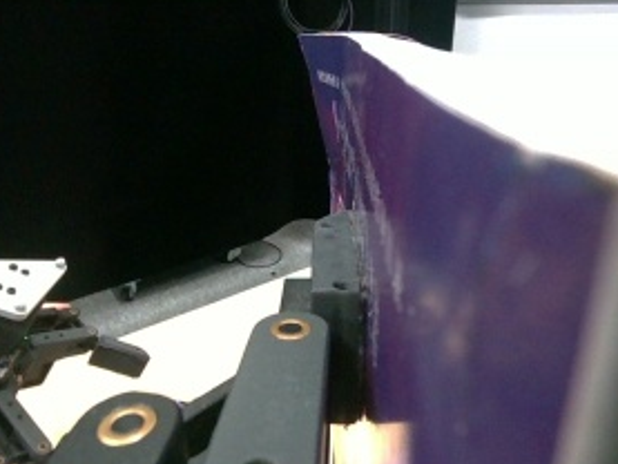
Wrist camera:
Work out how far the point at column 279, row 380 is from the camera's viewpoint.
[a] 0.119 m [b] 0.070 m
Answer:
b
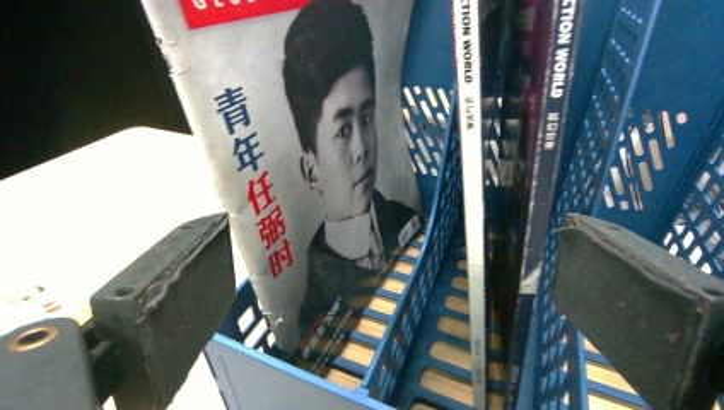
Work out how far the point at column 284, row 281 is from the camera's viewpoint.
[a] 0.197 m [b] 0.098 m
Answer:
a
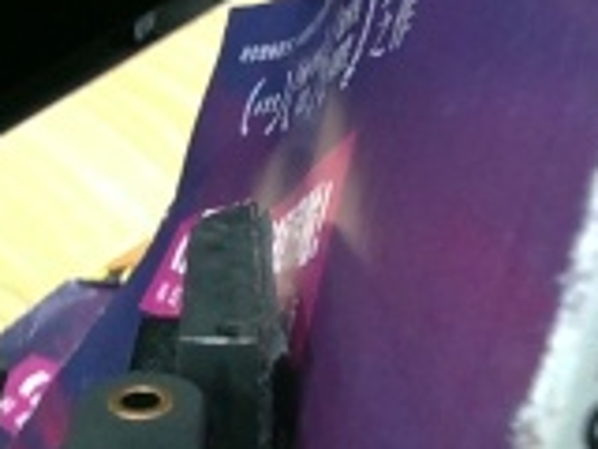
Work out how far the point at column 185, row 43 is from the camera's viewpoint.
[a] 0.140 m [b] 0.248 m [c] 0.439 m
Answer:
c
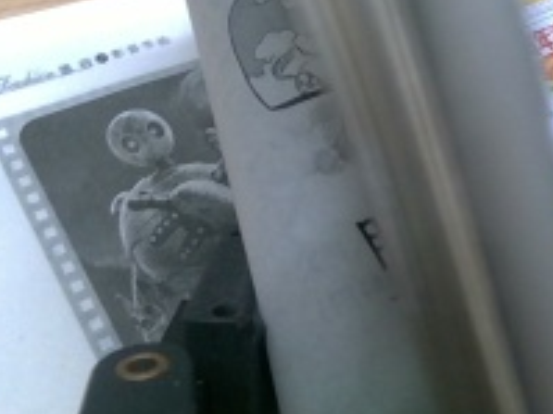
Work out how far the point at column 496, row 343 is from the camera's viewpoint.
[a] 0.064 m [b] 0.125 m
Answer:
a
